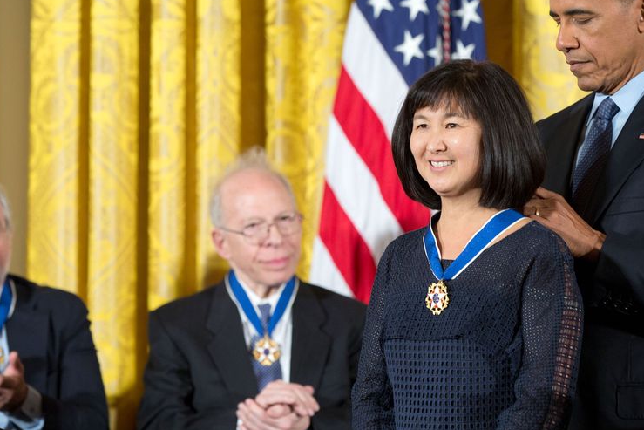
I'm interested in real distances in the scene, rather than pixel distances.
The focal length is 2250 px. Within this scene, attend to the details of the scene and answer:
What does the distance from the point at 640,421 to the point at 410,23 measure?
3715 mm

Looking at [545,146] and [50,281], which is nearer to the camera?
[545,146]

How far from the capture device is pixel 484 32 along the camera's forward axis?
864 centimetres

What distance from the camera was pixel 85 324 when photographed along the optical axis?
26.6ft

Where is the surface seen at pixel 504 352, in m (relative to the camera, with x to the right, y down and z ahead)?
(0.37, 0.28, 4.53)

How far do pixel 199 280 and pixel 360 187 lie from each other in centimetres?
114

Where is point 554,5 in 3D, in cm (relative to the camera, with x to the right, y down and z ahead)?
(55, -49, 532)

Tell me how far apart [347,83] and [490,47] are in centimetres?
117

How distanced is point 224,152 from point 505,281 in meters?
4.74

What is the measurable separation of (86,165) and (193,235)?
530mm

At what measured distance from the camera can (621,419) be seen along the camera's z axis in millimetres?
5068

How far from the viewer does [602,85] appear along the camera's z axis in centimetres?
535

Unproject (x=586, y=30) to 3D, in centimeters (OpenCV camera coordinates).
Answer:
(62, -43, 523)

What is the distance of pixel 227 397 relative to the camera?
25.1 ft

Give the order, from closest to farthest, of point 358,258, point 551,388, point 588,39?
point 551,388
point 588,39
point 358,258

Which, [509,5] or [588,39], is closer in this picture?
[588,39]

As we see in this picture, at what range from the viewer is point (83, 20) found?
9.25m

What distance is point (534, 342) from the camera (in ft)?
14.6

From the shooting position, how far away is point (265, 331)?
7896 millimetres

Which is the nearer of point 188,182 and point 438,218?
point 438,218

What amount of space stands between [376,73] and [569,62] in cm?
318

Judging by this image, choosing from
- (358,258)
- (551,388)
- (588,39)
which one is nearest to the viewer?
(551,388)

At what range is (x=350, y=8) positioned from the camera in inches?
359
